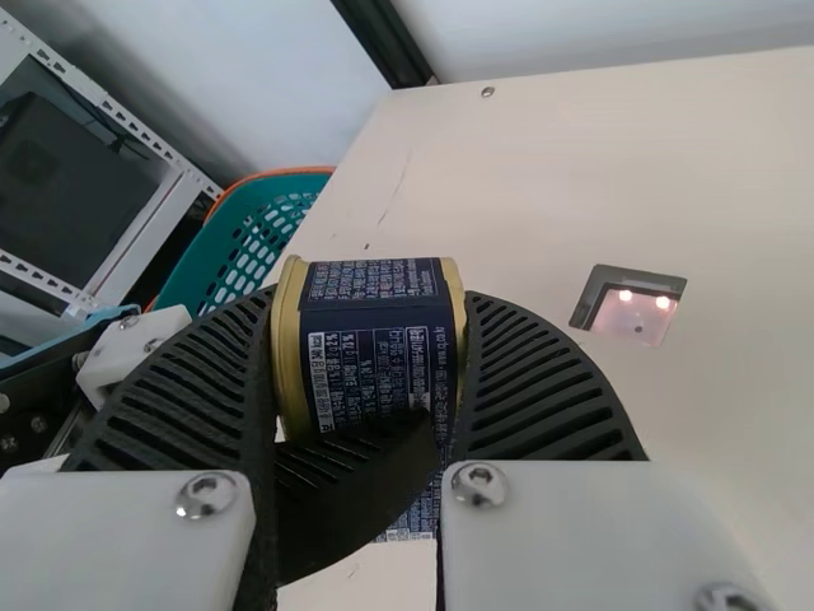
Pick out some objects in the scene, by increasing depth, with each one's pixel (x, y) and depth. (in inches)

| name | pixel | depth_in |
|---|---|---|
| teal plastic basket | [255, 219] | 34.2 |
| white metal shelf rack | [181, 182] | 46.9 |

